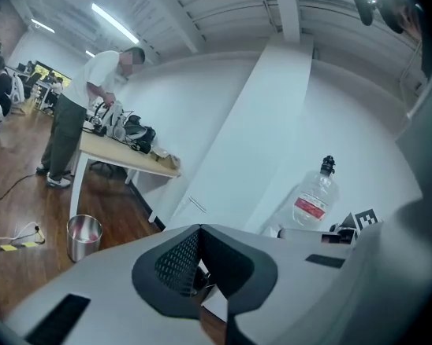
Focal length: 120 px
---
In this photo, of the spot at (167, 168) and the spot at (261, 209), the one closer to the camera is the spot at (261, 209).
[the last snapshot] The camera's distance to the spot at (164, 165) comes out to 1.22 m.
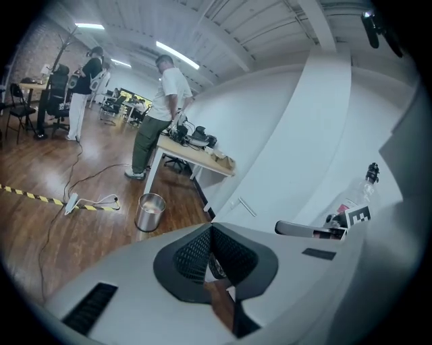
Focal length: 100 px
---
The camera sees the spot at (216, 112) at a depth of 2.40 m.
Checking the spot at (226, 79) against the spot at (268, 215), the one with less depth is the spot at (268, 215).
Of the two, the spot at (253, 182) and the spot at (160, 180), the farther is the spot at (160, 180).
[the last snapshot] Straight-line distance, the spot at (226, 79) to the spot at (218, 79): 0.65 m.
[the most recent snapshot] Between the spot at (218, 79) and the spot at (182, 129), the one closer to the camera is the spot at (182, 129).
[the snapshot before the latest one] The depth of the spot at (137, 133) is 1.35 m.
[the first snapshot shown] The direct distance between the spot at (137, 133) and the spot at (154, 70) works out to 2.63 m.
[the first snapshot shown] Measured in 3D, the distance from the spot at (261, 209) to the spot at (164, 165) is 1.06 m.
